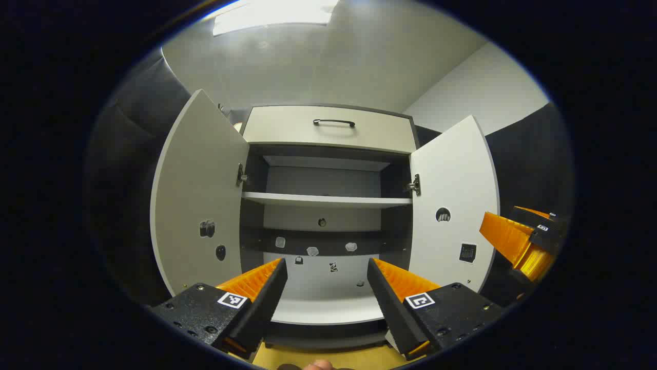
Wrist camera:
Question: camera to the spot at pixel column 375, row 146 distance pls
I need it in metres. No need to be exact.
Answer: 0.41 metres

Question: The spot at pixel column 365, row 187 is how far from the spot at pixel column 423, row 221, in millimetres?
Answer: 345 millimetres

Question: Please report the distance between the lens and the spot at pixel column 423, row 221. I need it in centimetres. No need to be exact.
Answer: 33 centimetres

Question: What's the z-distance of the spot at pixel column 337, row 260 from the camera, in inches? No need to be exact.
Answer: 24 inches

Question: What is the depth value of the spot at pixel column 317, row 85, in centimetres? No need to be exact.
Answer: 159 centimetres

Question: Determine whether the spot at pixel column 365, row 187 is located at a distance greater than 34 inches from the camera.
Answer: no

